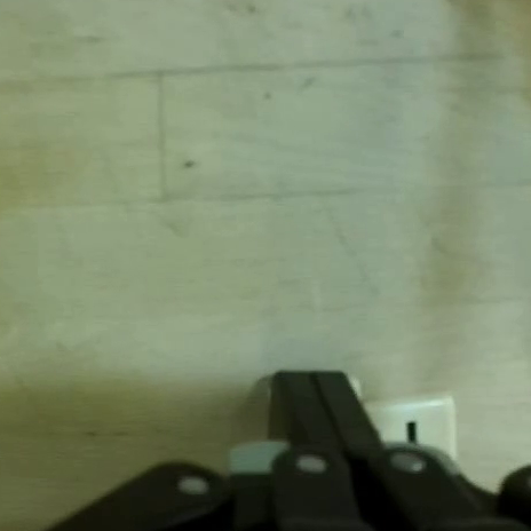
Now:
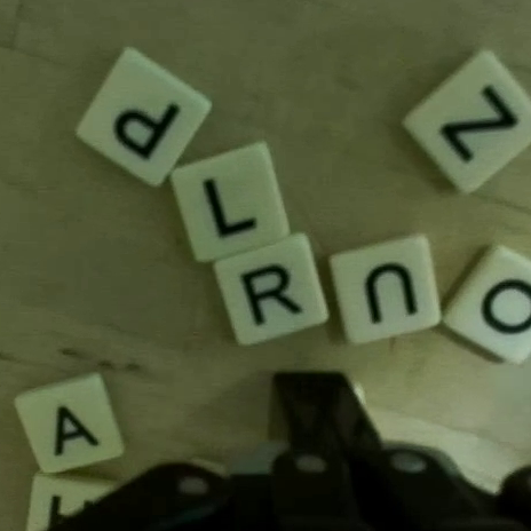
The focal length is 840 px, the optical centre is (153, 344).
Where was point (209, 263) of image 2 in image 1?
out of view
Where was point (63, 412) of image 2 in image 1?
out of view
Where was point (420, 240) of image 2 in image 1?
out of view
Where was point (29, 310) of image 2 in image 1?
out of view
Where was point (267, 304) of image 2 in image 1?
out of view
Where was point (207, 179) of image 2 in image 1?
out of view
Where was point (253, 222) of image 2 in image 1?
out of view
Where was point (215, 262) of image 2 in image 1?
out of view
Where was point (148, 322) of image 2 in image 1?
out of view
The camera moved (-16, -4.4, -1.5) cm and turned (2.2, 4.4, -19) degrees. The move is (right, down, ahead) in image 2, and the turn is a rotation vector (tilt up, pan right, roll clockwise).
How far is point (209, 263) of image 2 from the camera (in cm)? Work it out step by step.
In image 1: out of view, so can't triangulate
Estimated depth ≈ 16.7 cm
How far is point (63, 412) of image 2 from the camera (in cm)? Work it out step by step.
In image 1: out of view, so can't triangulate
Estimated depth ≈ 17.5 cm
